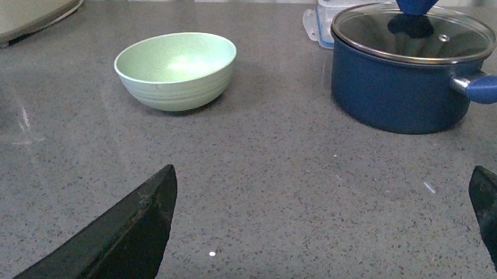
**Question:** What's the distance from the claw tips to the lidded pot at (403, 77)? Use cm.
**Answer:** 25.4

